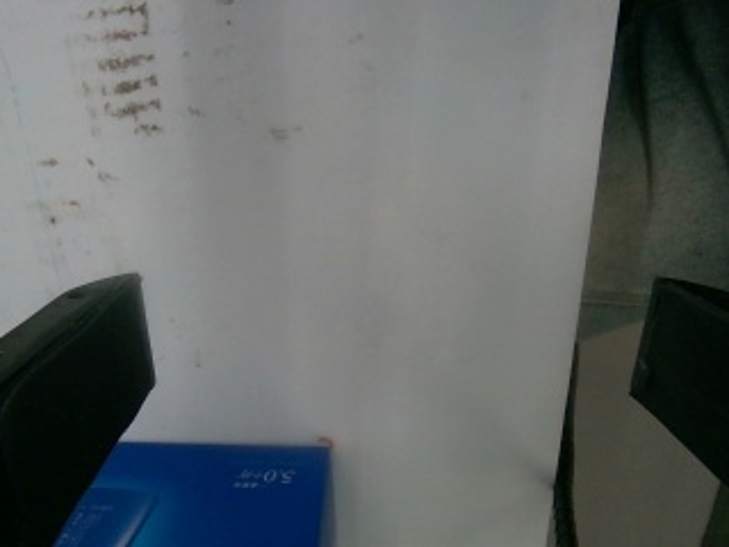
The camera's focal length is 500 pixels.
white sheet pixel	372,229
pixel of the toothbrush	Not visible
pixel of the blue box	203,493
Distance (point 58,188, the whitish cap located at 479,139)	No whitish cap in view
